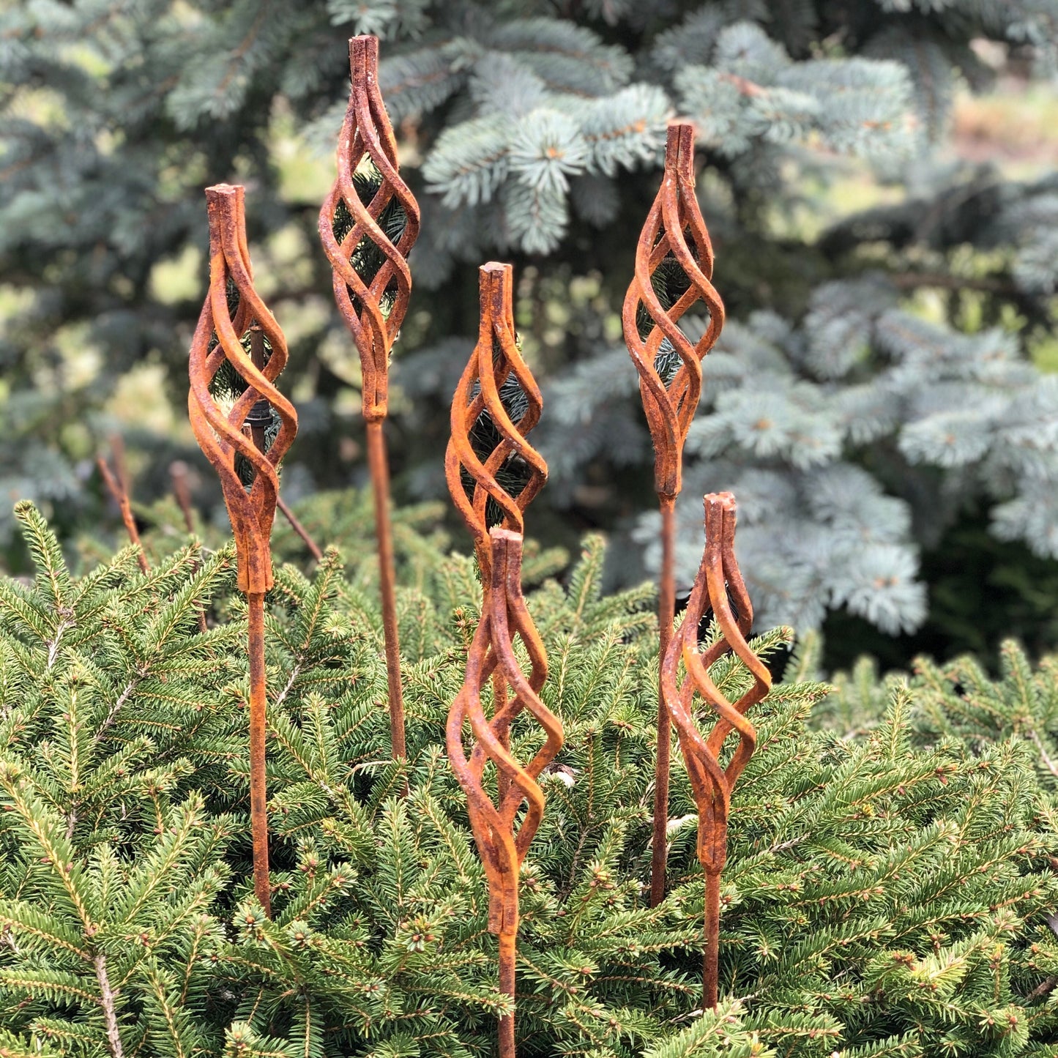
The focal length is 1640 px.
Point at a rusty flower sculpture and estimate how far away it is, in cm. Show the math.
Position in the image: (670, 397)
Endpoints: (654, 905), (675, 121)
Span in the image = sqrt((675 - 654)**2 + (905 - 121)**2) = 784 px
Real span ~ 36.0 cm
Depth = focal length * real span / span in the image = 1640 * 36.0 / 784 = 75.3 cm
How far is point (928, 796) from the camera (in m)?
0.845
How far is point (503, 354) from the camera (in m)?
0.709
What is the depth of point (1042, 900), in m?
0.790
